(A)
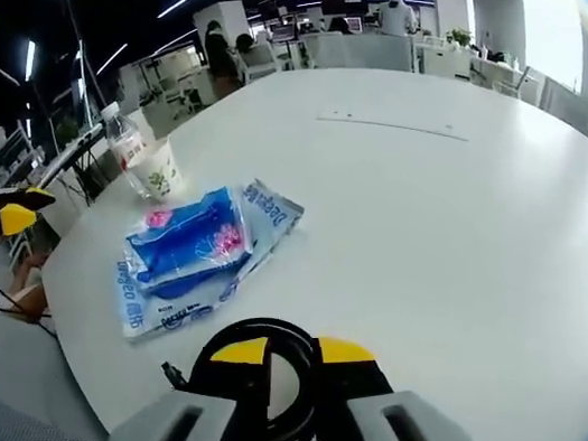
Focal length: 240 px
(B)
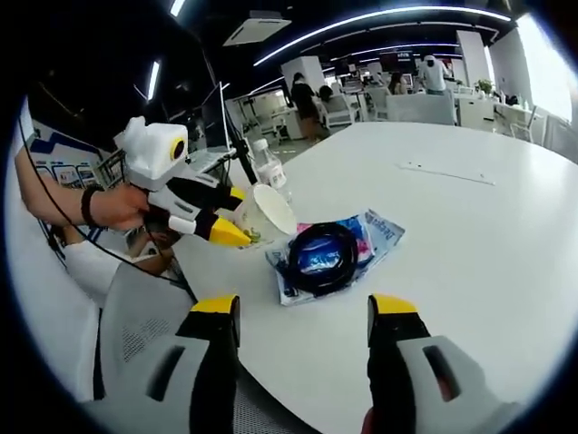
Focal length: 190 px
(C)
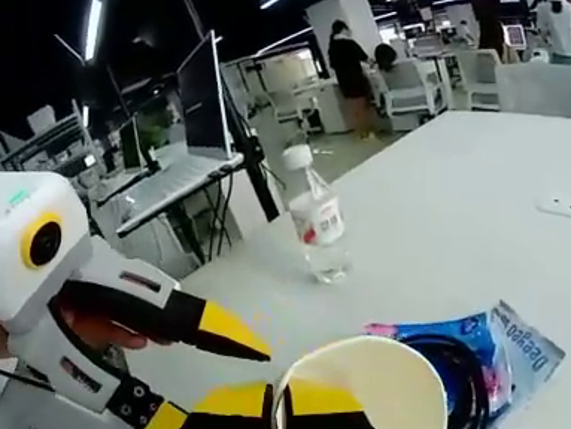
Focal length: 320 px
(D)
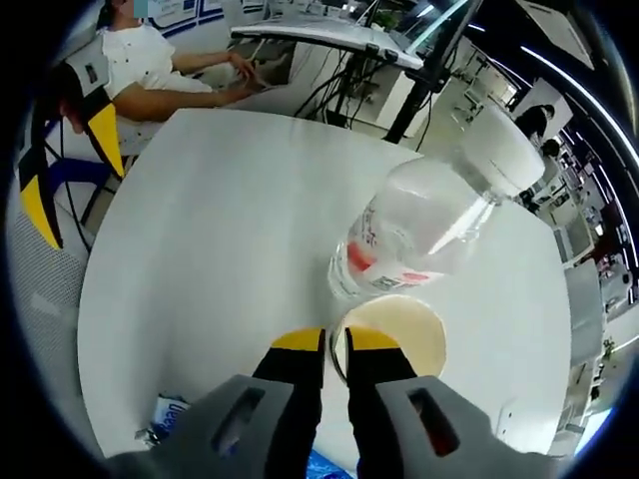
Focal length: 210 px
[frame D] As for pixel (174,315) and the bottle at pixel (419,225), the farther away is pixel (174,315).
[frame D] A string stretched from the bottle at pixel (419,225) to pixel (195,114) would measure 35.8 cm.
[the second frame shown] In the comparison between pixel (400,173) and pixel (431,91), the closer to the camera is pixel (400,173).
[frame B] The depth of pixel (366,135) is 78.6 cm.
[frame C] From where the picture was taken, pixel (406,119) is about 304.6 cm away.
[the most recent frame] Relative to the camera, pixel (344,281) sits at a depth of 15.4 cm.
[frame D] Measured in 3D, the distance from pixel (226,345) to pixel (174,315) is 5.4 cm.
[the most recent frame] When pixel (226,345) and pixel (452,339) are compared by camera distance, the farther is pixel (452,339).
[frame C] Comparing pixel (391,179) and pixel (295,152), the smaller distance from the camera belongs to pixel (295,152).
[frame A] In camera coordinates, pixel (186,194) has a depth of 33.1 cm.
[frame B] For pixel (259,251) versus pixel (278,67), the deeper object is pixel (278,67).
